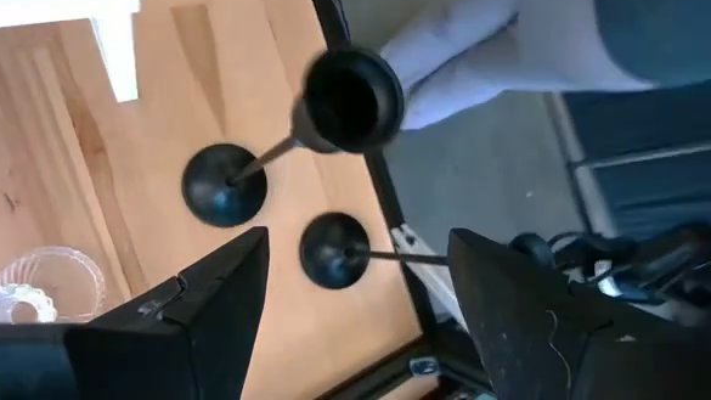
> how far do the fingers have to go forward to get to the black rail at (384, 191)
0.269 meters
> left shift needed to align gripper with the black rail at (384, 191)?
No
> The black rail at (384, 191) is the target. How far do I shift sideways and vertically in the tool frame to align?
0.048 meters to the right, 0.085 meters down
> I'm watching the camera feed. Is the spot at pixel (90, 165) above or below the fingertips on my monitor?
Above
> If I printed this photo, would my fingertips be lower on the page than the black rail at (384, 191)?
Yes
